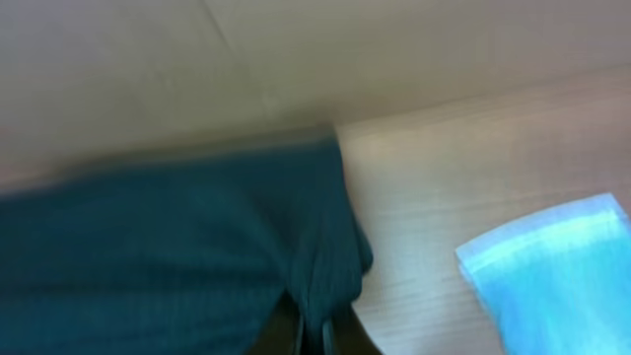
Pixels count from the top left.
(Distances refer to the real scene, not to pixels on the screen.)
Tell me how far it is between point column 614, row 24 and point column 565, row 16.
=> 0.075m
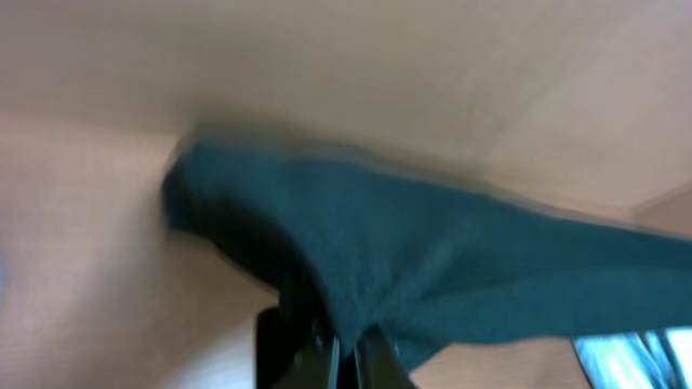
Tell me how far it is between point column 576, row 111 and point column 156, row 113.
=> 0.622m
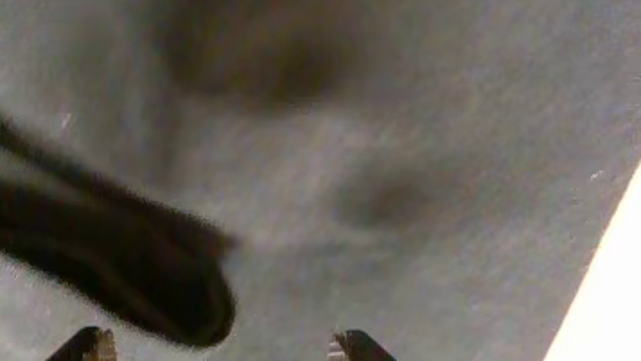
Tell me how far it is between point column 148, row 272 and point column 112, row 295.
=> 0.011m
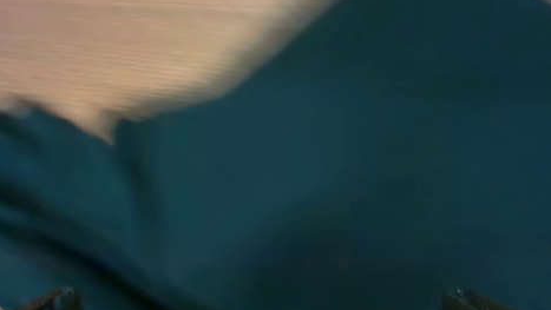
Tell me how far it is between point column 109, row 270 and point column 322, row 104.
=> 0.213m
